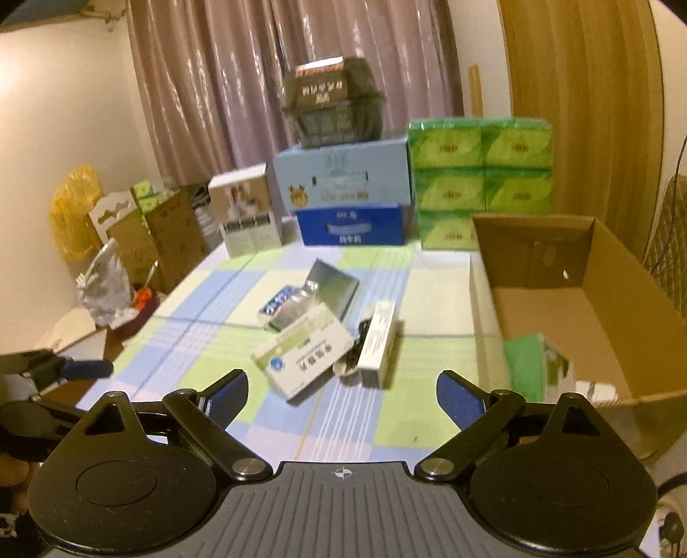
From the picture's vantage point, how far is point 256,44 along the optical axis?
3.882 ft

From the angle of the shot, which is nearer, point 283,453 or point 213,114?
point 283,453

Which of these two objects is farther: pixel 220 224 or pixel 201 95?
pixel 201 95

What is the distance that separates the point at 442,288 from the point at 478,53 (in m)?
0.831

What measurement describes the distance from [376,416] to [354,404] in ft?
0.106

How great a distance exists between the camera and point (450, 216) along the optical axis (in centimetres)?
55.6

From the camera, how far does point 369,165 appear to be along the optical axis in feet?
1.828

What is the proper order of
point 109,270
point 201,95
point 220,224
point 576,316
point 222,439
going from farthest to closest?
point 201,95 > point 109,270 > point 220,224 > point 576,316 > point 222,439

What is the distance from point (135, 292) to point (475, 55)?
156.4cm

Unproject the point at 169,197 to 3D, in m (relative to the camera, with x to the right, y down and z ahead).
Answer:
(-0.774, -0.447, 1.245)

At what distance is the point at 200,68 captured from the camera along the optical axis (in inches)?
50.25

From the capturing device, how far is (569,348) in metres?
0.346

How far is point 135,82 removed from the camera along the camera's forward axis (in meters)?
1.374

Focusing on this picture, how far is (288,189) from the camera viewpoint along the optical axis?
632 millimetres

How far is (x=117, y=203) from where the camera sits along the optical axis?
1294mm

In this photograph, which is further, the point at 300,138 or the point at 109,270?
the point at 109,270

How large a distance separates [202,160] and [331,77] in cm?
148.9

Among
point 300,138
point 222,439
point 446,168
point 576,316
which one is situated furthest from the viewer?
point 300,138

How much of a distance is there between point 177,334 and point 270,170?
42.5 centimetres

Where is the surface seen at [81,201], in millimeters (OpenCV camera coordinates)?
(-1264, -461, 1122)

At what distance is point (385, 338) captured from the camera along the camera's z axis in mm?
380

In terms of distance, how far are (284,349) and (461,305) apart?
0.268 m

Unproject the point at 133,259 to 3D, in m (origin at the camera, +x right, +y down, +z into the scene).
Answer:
(-0.888, -0.162, 1.151)
